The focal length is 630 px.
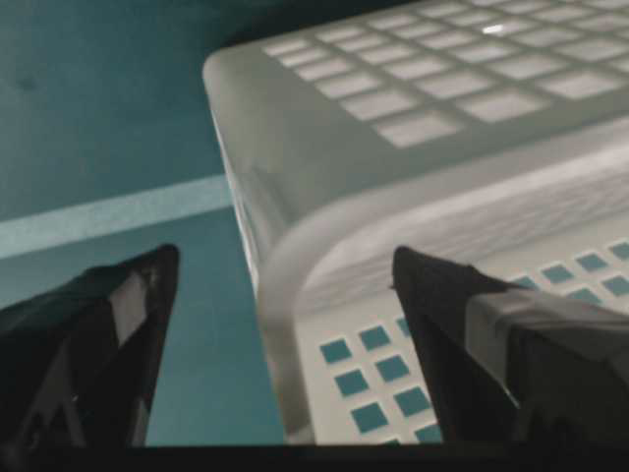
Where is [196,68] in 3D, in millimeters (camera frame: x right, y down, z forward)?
(-33, -51, 194)

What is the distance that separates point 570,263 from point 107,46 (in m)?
0.205

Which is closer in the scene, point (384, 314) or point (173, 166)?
point (173, 166)

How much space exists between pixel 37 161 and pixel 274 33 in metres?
0.084

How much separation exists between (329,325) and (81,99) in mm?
131

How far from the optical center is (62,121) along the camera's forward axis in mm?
190

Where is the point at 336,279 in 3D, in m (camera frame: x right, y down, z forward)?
(0.013, 0.019, 0.252)

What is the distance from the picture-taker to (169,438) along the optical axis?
27.3 cm

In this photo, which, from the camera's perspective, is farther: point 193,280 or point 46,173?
point 193,280

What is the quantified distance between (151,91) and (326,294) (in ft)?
0.360

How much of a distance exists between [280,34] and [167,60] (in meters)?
0.035

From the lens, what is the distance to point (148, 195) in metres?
0.211

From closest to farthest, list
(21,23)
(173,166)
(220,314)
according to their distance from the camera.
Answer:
1. (21,23)
2. (173,166)
3. (220,314)

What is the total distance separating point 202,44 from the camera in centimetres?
19.1

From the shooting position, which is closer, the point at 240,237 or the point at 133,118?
the point at 133,118

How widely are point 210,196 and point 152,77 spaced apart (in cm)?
4.6

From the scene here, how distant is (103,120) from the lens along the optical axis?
193 millimetres

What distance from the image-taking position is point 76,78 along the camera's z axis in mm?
184

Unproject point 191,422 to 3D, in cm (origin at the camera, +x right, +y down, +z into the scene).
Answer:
(-4.9, 8.2, 27.0)

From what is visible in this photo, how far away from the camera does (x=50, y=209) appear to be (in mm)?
203

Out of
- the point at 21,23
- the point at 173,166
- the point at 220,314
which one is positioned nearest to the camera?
the point at 21,23

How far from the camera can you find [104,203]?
8.16 inches

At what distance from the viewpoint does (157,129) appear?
7.87 inches
